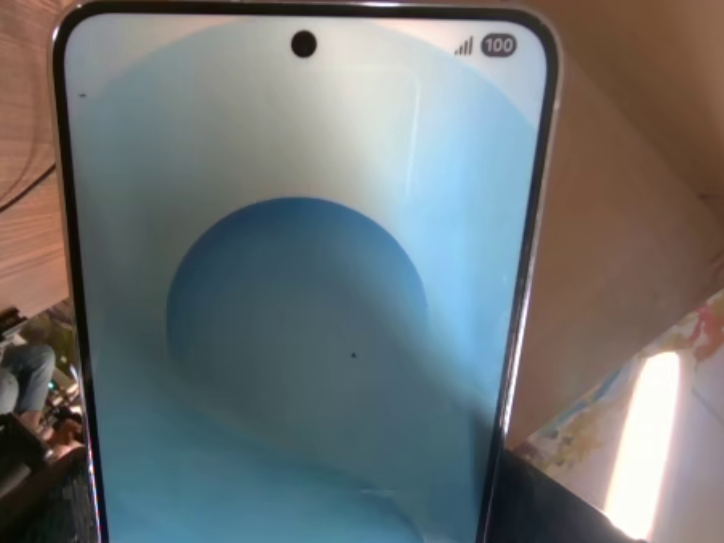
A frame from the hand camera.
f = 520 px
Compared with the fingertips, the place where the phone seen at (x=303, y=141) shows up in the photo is higher.
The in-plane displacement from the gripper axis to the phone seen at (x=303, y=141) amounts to 0.2 cm to the right and 5.8 cm up.
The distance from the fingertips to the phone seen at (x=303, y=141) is 5.9 cm.
